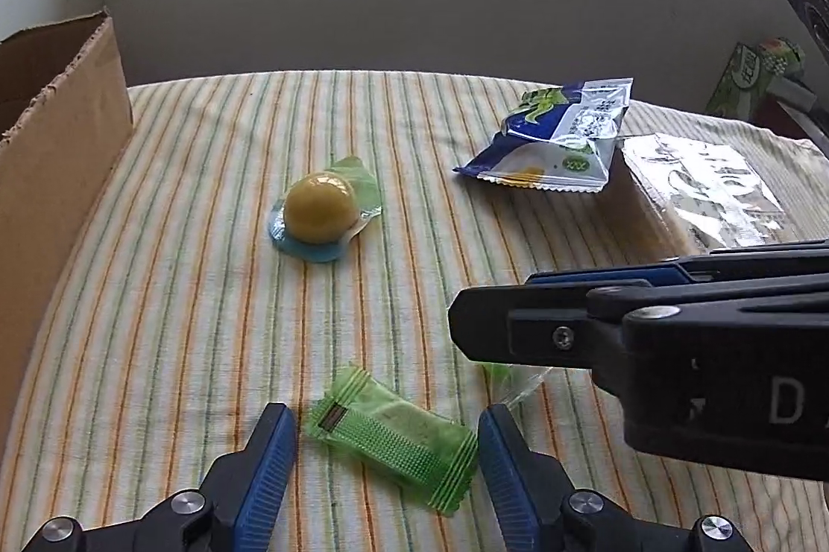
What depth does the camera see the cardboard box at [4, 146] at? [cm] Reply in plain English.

The depth of the cardboard box at [4, 146] is 9.0 cm.

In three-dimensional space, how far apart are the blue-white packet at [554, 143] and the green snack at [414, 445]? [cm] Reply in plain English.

Straight-line distance, the blue-white packet at [554, 143] to the green snack at [414, 445]: 12.7 cm.

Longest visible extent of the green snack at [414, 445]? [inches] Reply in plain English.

Along its longest axis, the green snack at [414, 445] measures 1.8 in.

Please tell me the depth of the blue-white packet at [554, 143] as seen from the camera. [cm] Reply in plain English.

From where the picture was taken, the blue-white packet at [554, 143] is about 16.7 cm away.

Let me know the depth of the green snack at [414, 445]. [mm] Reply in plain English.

Measured from the camera, the green snack at [414, 445] is 120 mm away.

